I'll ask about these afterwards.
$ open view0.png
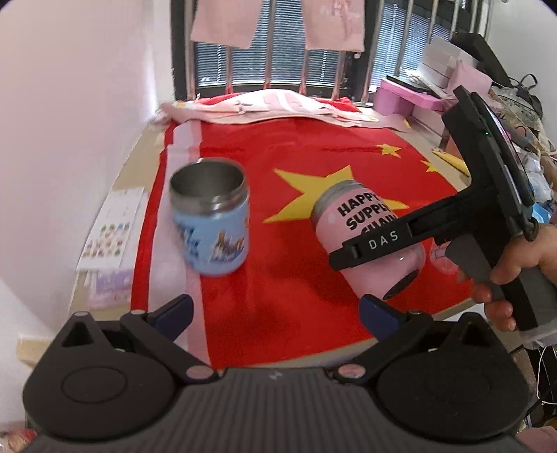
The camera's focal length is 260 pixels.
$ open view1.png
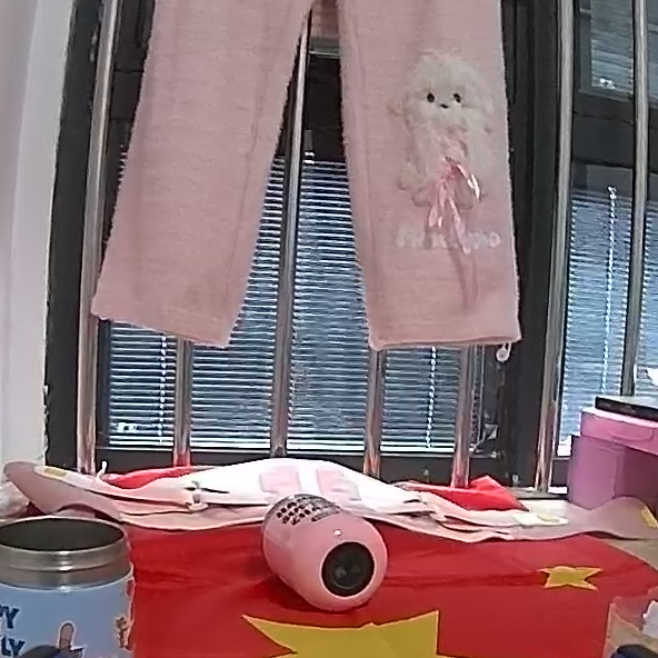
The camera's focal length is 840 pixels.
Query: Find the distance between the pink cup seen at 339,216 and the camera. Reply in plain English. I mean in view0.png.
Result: Estimated at 23.8 centimeters.
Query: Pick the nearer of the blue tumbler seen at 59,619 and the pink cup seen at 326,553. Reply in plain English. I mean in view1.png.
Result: The blue tumbler is closer to the camera.
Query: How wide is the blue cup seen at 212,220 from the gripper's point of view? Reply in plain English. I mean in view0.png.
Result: That'd be about 7.7 centimeters.
